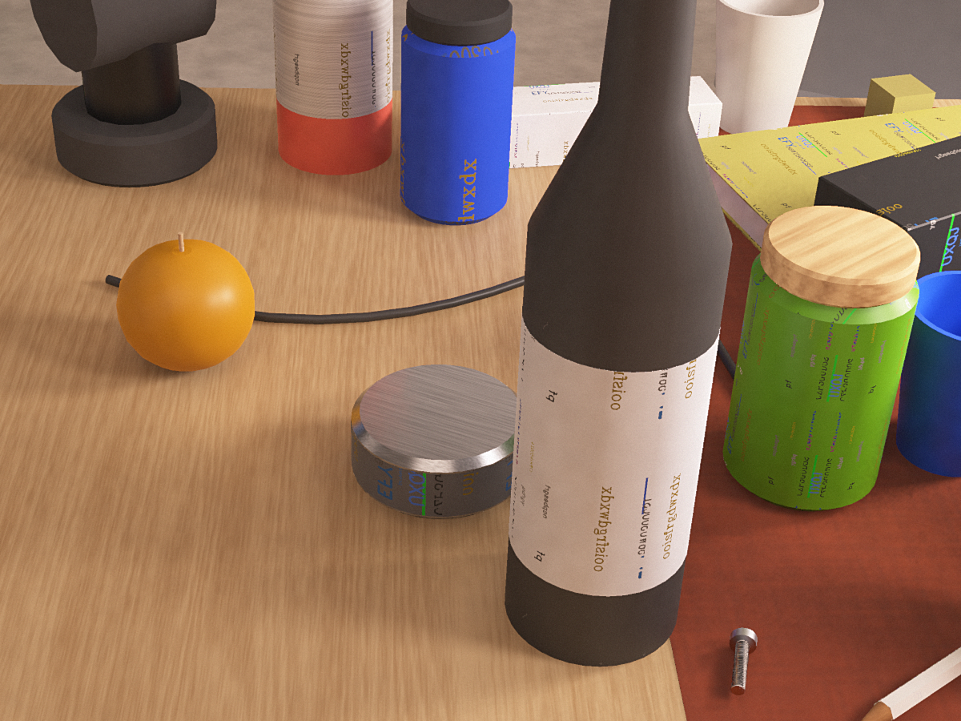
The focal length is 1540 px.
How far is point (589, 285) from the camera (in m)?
0.543
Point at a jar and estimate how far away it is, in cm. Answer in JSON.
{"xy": [821, 356], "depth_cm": 67.7}
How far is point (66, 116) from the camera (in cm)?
97.7
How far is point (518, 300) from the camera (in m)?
0.881
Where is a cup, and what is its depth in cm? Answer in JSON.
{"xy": [761, 59], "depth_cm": 102.6}
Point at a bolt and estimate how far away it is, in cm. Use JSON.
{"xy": [741, 650], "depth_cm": 64.3}
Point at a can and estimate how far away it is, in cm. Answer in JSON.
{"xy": [435, 441], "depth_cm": 71.1}
